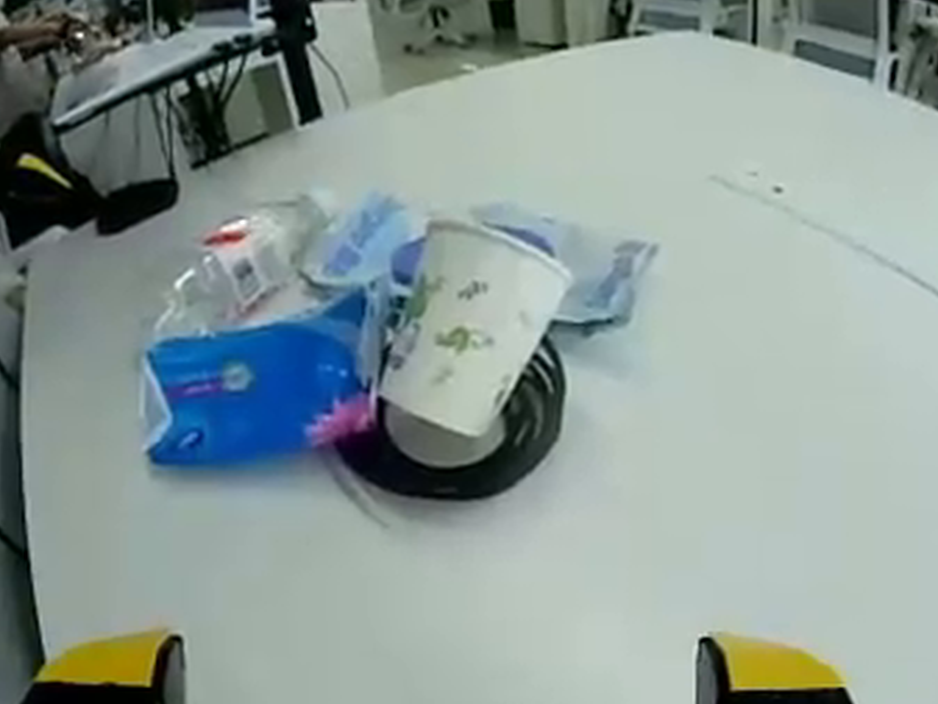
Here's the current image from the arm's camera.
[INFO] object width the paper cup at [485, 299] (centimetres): 5.4
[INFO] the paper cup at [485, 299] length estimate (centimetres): 8.0
